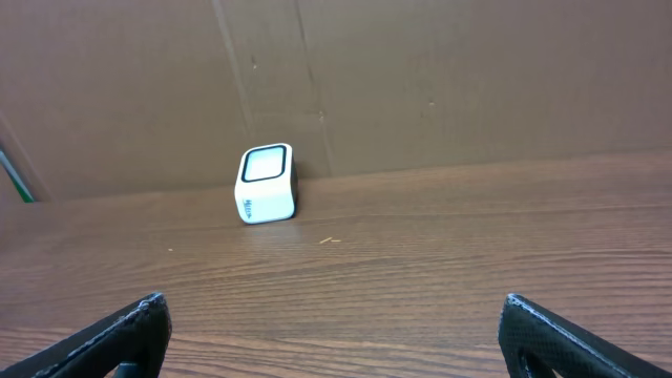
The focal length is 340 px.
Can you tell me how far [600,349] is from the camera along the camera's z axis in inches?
2.48

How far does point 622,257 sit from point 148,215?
2.351ft

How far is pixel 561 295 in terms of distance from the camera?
0.31 m

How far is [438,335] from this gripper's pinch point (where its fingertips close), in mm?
241

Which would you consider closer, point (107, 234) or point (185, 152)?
point (107, 234)

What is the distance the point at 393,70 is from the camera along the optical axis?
55.6cm

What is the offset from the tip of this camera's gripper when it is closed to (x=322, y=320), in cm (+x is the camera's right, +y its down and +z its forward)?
(-1.0, 9.7, 24.1)

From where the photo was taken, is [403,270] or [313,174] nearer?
[403,270]

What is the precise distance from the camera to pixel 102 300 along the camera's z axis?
433 millimetres

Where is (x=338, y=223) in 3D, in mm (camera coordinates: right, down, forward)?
(8, 52, 497)

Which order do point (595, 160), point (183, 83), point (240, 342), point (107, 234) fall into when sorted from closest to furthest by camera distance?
point (240, 342)
point (595, 160)
point (107, 234)
point (183, 83)

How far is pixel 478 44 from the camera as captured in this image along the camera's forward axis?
0.51 metres

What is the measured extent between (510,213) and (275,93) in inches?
16.98

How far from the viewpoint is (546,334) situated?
7.4cm

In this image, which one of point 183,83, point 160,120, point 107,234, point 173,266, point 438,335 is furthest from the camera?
point 160,120

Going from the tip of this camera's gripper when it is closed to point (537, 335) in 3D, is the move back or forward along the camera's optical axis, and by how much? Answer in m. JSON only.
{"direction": "back", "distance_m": 0.017}

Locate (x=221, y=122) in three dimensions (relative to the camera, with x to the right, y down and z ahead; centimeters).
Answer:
(-22.0, -12.8, 67.0)

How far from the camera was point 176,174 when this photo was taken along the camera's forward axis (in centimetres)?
75.4

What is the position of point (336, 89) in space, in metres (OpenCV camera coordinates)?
(0.006, -0.169, 0.591)

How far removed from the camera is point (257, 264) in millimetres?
444

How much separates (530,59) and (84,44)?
0.80 metres

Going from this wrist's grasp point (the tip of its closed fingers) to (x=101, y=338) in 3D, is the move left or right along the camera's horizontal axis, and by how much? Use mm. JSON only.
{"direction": "left", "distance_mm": 47}

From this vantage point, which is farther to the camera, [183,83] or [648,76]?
[183,83]

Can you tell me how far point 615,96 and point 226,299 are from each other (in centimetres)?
61.5

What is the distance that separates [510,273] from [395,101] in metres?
0.34

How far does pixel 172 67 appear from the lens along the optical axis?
640 millimetres

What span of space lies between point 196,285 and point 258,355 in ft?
0.51
